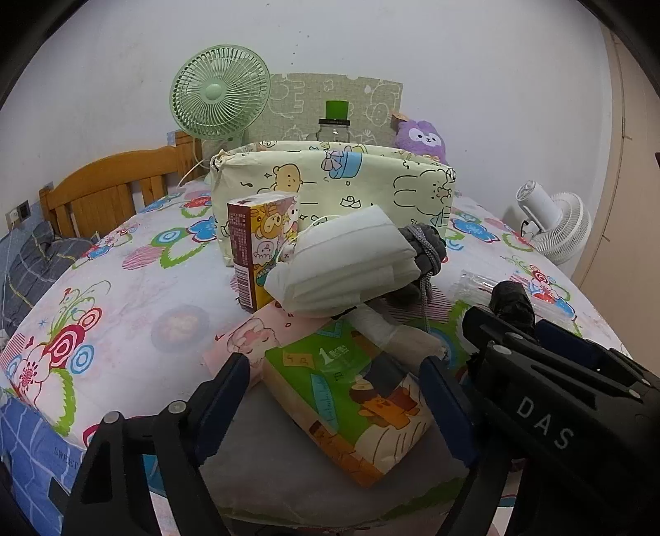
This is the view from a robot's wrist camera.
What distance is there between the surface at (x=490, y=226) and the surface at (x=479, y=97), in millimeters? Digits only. 519
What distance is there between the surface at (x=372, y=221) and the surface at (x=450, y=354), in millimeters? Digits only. 98
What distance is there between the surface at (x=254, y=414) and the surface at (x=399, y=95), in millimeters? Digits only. 756
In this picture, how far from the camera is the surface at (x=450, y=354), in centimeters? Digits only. 14.6
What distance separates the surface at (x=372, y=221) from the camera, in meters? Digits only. 0.149
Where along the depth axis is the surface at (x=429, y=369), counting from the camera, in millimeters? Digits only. 93
